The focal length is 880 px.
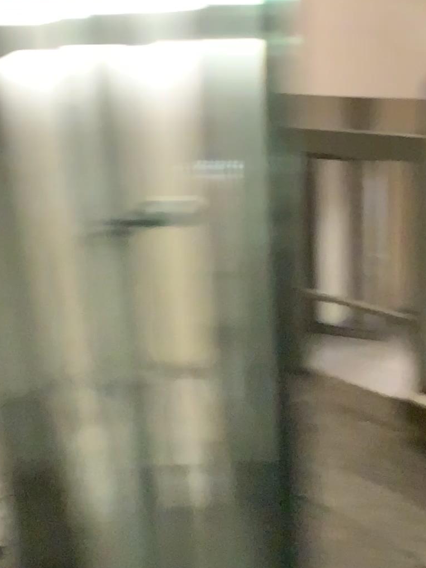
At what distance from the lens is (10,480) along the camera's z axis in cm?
273

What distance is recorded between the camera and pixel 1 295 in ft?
8.41

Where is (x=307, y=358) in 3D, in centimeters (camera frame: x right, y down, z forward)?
(36, 28, 334)

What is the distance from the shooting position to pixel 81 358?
443mm

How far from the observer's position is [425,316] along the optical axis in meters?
2.77

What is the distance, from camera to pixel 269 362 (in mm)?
3011

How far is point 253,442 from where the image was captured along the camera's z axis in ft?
9.28

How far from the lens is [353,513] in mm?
2491

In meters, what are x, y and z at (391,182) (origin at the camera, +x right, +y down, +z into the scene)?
(0.57, -0.32, 2.85)

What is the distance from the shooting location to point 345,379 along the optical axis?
320 cm

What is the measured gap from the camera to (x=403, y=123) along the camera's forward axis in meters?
2.80
